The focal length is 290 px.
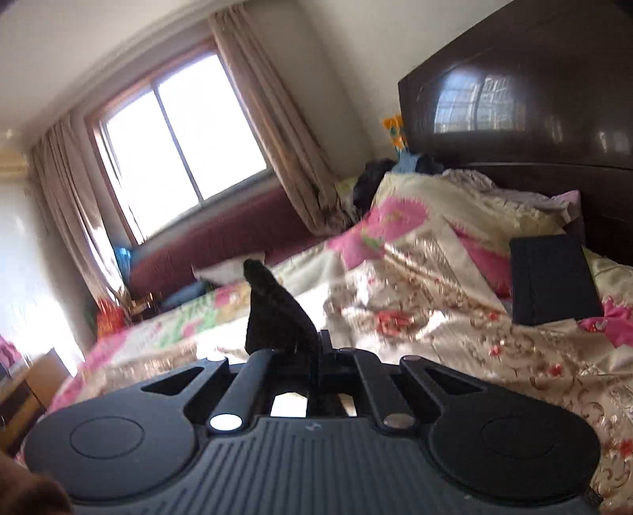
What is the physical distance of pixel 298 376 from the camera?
0.287 ft

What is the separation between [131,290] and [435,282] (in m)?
2.486

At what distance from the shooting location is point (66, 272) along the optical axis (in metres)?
2.076

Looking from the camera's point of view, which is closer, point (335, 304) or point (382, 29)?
point (335, 304)

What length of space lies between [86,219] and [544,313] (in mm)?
2950

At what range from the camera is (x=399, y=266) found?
0.733m

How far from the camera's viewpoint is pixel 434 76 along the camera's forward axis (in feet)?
2.915

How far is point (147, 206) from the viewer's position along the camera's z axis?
92.86 inches

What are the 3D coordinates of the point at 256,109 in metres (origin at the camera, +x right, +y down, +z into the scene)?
(-0.429, -1.201, 2.001)

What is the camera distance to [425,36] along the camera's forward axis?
0.896 meters

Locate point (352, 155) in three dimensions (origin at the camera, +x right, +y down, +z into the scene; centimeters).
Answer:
(32.1, -88.8, 222.8)

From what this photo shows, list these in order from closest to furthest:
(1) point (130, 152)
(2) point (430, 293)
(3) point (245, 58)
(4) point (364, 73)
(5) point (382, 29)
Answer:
(2) point (430, 293) < (5) point (382, 29) < (4) point (364, 73) < (3) point (245, 58) < (1) point (130, 152)

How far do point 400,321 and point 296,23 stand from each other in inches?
102.16

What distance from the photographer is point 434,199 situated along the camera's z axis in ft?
2.550

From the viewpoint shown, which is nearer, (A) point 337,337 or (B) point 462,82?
(A) point 337,337

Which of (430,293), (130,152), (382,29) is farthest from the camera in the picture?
(130,152)

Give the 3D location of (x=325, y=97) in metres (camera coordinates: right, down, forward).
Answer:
(0.103, -1.365, 2.098)

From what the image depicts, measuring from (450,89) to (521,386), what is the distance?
3.242ft

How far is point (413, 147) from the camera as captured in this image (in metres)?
1.271

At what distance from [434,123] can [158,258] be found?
2.206 m

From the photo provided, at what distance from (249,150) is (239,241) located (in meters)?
0.805

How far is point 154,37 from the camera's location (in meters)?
1.677
